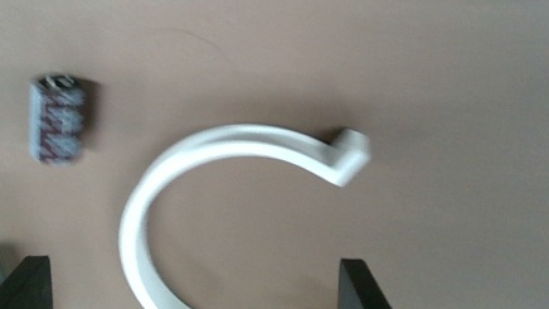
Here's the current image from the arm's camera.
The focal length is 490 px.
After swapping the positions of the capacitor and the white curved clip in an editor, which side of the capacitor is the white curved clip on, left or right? left
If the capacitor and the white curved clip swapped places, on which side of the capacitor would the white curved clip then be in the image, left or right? left
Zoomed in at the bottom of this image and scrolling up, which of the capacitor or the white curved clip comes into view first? the white curved clip
